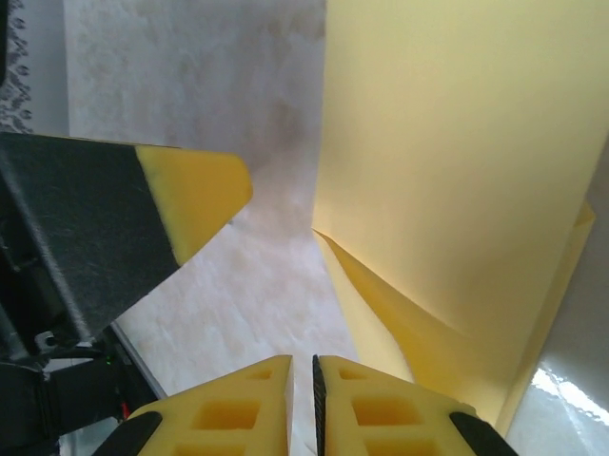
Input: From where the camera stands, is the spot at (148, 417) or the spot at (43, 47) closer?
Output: The spot at (148, 417) is in front.
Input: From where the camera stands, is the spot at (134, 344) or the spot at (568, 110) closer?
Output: The spot at (568, 110) is in front.
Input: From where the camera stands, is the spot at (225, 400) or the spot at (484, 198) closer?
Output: The spot at (225, 400) is in front.
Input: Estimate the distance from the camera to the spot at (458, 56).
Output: Estimated at 11.0cm.
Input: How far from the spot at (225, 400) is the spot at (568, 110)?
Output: Around 10.3cm.
